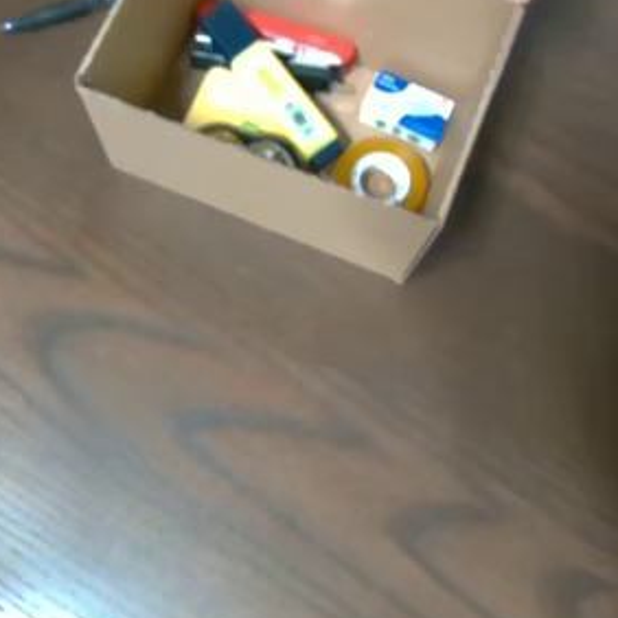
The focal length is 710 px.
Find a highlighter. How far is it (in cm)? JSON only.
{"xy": [255, 66], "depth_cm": 41.7}
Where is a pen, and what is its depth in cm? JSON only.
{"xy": [90, 3], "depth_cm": 45.1}
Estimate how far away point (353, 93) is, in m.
0.448
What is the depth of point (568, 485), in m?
0.412
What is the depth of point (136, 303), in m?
0.419
